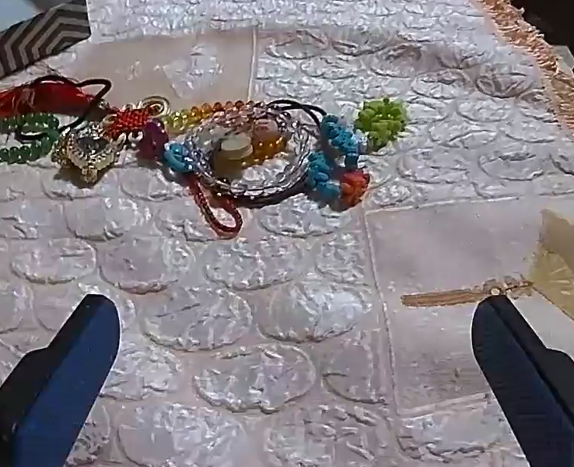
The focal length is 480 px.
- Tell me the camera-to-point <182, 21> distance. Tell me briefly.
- 354 mm.
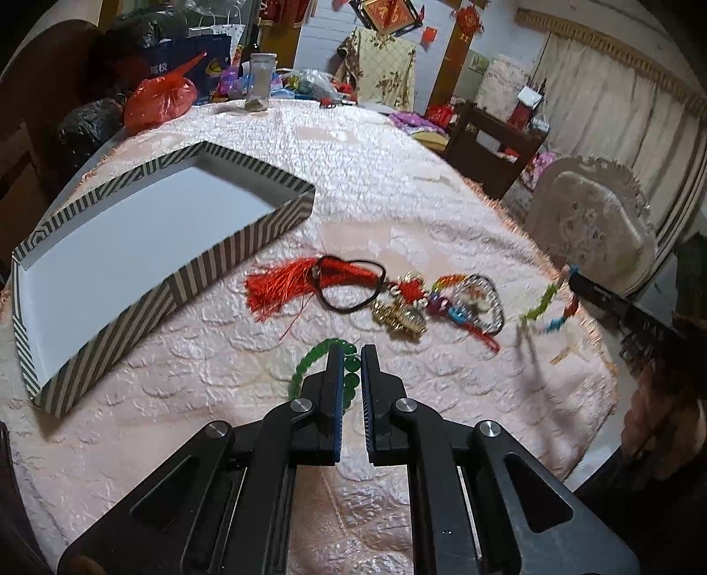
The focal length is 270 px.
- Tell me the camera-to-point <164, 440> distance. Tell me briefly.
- 122 mm.
